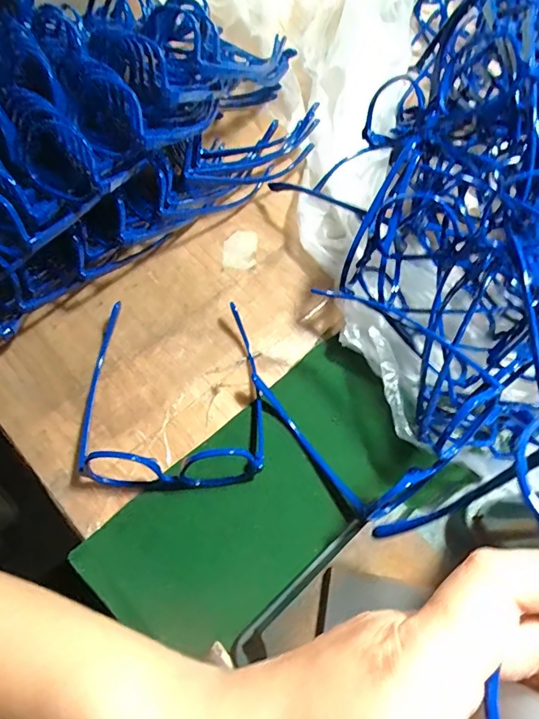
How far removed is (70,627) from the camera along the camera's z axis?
7.11 inches

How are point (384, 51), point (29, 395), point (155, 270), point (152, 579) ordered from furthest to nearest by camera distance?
point (384, 51) > point (155, 270) > point (29, 395) > point (152, 579)

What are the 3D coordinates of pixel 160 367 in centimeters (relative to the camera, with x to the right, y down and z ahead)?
(-8.5, 0.6, 37.1)

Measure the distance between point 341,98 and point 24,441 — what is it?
1.295ft

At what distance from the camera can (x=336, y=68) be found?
0.440 metres

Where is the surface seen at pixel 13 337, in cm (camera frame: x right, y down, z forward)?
(-19.8, -1.7, 36.7)

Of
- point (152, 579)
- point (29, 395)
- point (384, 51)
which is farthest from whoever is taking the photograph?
point (384, 51)

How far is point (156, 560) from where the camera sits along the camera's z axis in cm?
32.6

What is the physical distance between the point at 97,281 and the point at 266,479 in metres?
0.213

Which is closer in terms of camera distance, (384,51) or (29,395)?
(29,395)

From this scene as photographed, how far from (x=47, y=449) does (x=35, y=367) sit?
0.067 metres

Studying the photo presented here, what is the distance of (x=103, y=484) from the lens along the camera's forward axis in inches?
12.98

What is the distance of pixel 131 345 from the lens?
14.69 inches

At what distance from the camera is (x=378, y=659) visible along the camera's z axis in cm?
12.2

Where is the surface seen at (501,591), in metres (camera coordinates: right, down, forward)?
(0.062, 0.062, 0.126)

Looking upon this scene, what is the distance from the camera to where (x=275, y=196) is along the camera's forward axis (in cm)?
43.2

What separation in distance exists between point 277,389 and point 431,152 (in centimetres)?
20.8

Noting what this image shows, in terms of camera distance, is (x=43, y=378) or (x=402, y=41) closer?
(x=43, y=378)

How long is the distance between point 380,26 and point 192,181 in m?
0.255

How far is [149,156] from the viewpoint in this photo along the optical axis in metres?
0.341

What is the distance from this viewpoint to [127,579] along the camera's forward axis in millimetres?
318

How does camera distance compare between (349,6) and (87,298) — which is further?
(349,6)

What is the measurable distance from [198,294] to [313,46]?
29.1 centimetres
